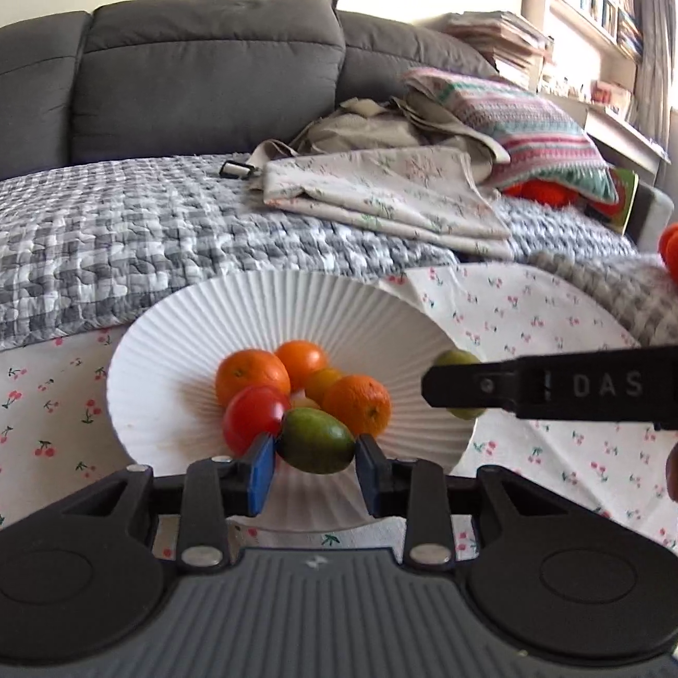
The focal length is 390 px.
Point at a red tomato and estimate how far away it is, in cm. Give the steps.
Location: (255, 410)
Edge pixels: (223, 434), (286, 395)
Span in pixels = sqrt((286 - 223)**2 + (434 - 395)**2) = 74 px
Real span ~ 3.6 cm
Distance from the camera = focal length * real span / span in pixels = 390 * 3.6 / 74 = 19.0 cm
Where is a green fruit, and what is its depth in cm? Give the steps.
Location: (313, 443)
Edge pixels: (310, 472), (324, 412)
Span in pixels = sqrt((324 - 310)**2 + (472 - 412)**2) = 62 px
Real span ~ 2.4 cm
Distance from the camera = focal length * real span / span in pixels = 390 * 2.4 / 62 = 15.1 cm
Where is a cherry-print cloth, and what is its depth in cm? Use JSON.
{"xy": [3, 434], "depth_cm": 19.4}
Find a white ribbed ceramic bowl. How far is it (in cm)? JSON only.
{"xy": [165, 413], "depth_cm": 19.8}
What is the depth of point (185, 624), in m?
0.044
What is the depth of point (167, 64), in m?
0.581
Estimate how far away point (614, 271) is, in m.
0.362
